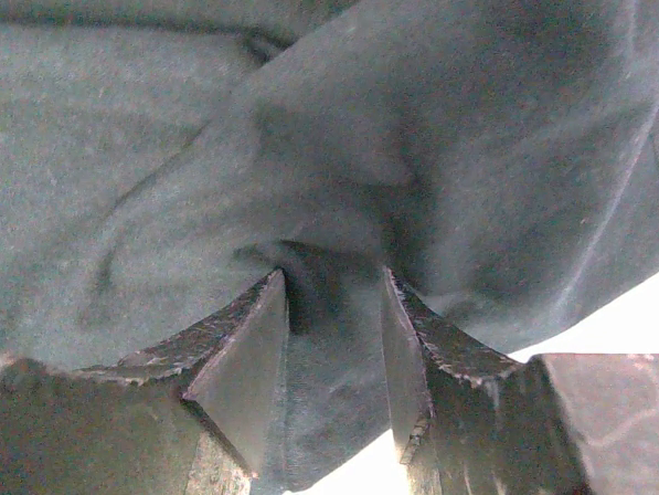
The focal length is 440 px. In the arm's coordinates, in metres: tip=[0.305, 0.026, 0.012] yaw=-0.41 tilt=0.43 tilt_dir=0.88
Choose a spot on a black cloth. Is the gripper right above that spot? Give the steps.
Black cloth: pixel (474, 129)
Where the gripper would land: (330, 279)
Gap right in the picture ≈ 0.043 m
Gap up in the picture ≈ 0.051 m
Picture right, in the arm's axes = (cos(yaw), sin(yaw)) = (cos(-0.41), sin(-0.41)) = (0.917, -0.399)
Picture up, in the arm's axes = (-sin(yaw), cos(yaw)) = (0.399, 0.917)
Move = gap right · picture right + gap up · picture up = 0.043 · (0.917, -0.399) + 0.051 · (0.399, 0.917) = (0.060, 0.030) m
Target = tip + move = (0.305, 0.026) + (0.060, 0.030) = (0.365, 0.056) m
Distance to move = √(0.060² + 0.030²) = 0.067 m
Lined up (within 0.02 m)? 0.067 ≥ 0.02, so no
